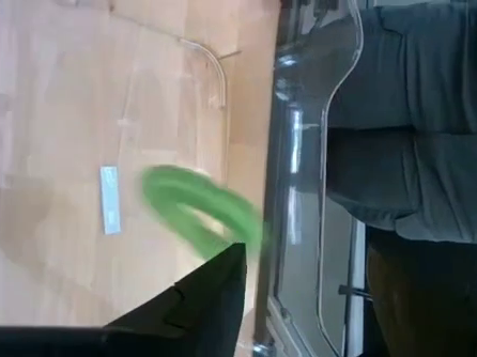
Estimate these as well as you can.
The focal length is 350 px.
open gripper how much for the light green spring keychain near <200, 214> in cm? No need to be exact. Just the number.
5
